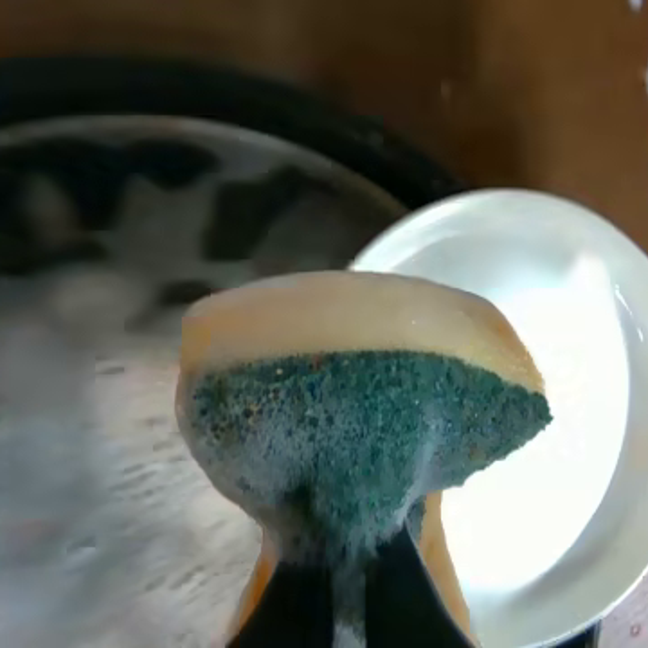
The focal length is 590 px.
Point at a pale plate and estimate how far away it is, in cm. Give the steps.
Location: (560, 519)
Opposite edges: (482, 191), (621, 598)
Size in the image = √((621 − 482)² + (598 − 191)²) = 430 px
Physical size ≈ 18.5 cm
Depth = focal length × physical size ÷ size in the image = 590 × 18.5 ÷ 430 = 25.4 cm
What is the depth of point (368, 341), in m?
0.08
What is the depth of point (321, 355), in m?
0.08
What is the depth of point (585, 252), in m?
0.26
